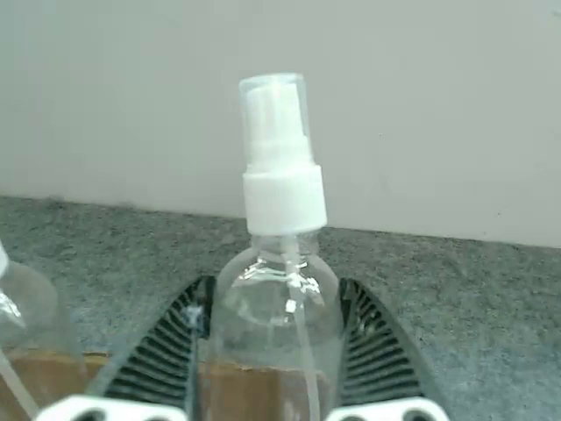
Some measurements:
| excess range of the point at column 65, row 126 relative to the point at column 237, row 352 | 19.3 cm |
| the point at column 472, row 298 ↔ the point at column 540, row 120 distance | 12.0 cm |
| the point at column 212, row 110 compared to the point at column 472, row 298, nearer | the point at column 472, row 298 |
